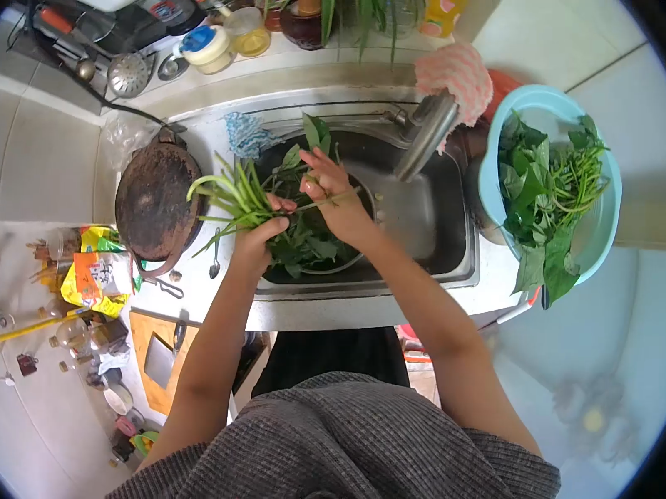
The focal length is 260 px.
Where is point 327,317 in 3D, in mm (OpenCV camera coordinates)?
(-12, 156, 572)

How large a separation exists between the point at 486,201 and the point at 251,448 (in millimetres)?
375

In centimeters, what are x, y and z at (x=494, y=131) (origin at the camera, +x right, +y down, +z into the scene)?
(21.7, -15.4, 26.4)

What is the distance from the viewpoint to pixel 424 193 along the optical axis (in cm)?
69.9

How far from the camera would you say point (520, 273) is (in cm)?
27.2

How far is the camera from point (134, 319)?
562 mm

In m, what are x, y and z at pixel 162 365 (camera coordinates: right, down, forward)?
(-0.483, 0.337, 0.558)

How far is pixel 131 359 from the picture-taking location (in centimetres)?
58.4

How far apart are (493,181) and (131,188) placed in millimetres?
700

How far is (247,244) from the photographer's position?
0.32m

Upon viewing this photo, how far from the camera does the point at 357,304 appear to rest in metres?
0.57

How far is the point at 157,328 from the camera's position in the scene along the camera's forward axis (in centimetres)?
56.1

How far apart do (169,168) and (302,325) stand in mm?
469

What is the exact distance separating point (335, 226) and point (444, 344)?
8.12 inches

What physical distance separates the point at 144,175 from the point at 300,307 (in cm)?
48.0

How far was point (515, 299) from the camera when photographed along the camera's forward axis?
55.3 centimetres

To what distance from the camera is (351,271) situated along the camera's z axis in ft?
1.85
